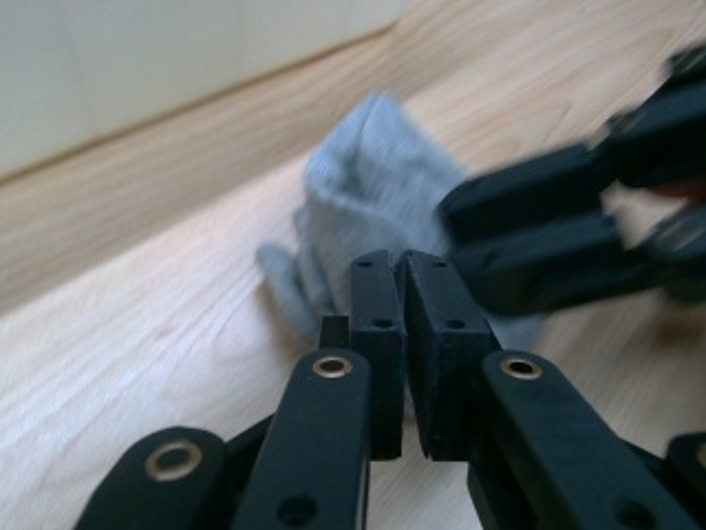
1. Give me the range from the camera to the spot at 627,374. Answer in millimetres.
150
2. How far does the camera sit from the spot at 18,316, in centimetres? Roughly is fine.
12
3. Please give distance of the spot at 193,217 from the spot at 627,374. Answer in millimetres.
146
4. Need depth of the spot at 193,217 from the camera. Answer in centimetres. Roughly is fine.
15
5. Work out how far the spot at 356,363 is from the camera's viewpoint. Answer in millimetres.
60
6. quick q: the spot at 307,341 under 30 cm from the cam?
Yes
